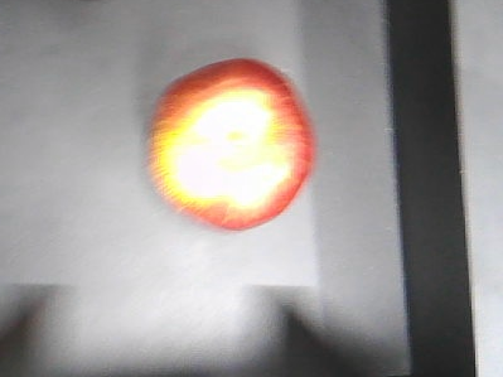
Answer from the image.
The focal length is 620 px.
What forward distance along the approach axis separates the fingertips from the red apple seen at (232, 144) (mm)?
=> About 147 mm, forward only.
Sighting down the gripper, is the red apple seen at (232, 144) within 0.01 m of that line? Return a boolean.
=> false
